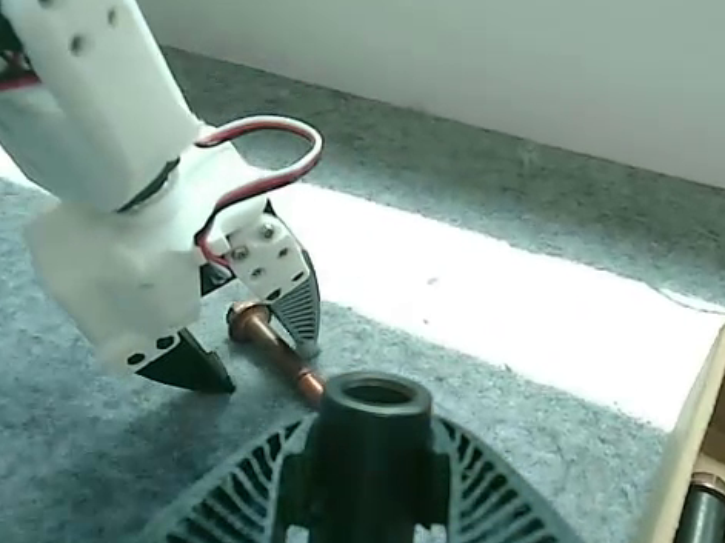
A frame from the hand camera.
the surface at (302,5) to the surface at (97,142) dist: 14.1 in
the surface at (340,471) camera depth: 4.8 in
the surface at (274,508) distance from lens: 4.0 in
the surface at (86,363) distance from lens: 11.3 in
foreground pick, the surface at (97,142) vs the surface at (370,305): The surface at (97,142)
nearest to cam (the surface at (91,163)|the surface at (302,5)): The surface at (91,163)
